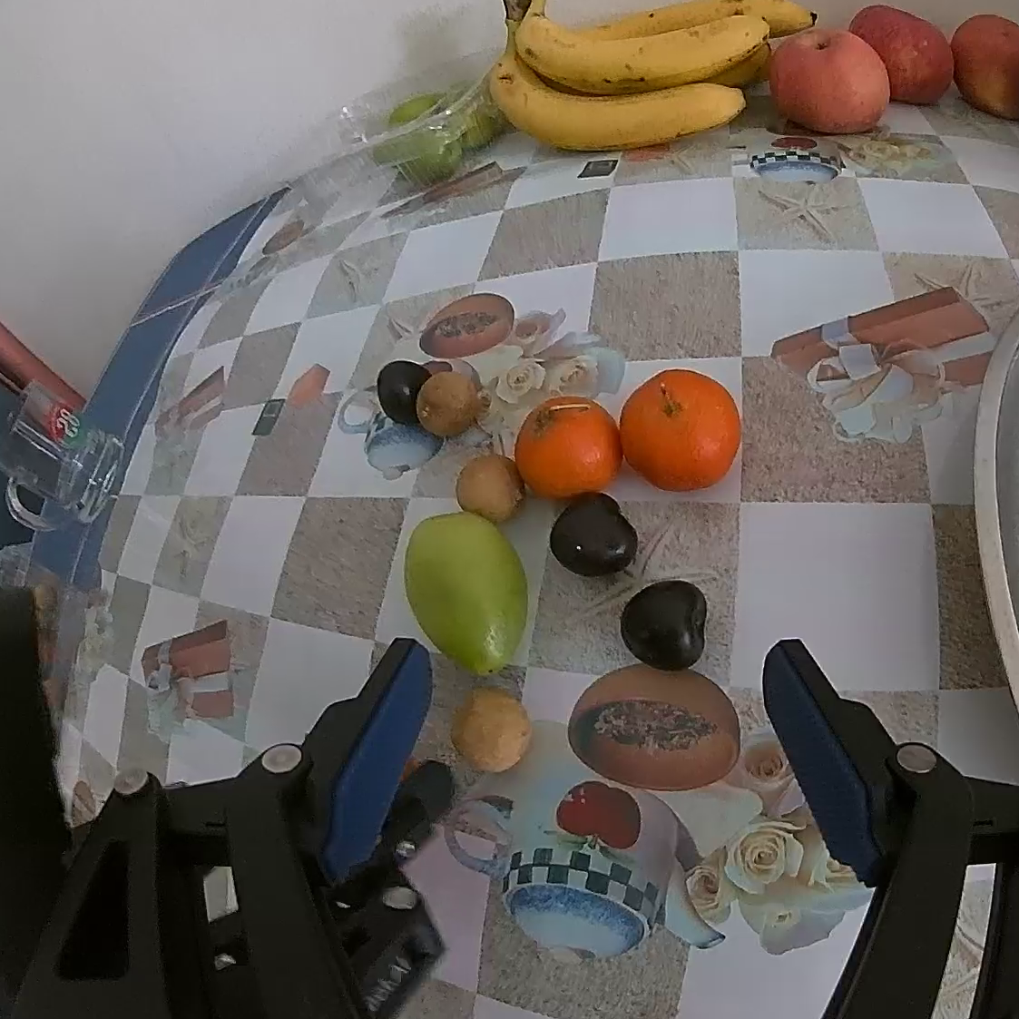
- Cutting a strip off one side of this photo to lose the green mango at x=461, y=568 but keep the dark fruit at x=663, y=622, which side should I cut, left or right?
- Left.
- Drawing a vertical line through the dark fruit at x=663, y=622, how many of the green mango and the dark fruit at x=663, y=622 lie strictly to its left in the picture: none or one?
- One.
